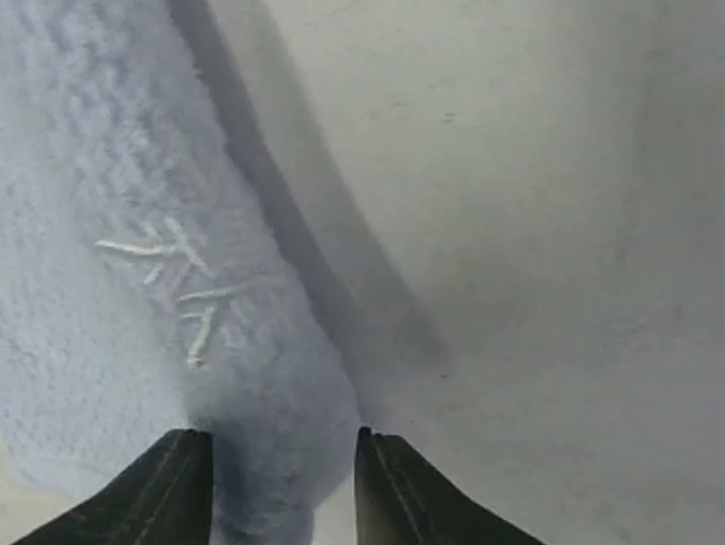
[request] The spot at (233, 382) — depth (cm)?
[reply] 13.3 centimeters.
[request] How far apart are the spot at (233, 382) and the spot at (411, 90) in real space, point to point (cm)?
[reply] 5.4 centimeters.
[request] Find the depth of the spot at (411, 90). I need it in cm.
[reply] 12.3 centimeters.
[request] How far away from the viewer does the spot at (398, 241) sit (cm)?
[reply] 13.9 centimeters.
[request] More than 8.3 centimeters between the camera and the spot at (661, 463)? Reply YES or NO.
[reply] YES.
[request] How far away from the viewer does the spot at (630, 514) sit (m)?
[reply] 0.161 meters.
